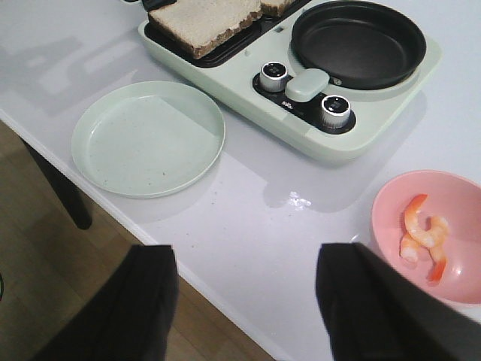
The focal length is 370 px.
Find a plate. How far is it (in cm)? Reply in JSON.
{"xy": [151, 137], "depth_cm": 47.4}
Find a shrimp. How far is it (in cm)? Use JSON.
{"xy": [422, 236], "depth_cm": 37.1}
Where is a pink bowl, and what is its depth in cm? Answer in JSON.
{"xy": [453, 199], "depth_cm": 37.8}
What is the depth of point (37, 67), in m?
0.56
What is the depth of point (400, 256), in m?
0.37
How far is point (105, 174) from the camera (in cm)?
43.9
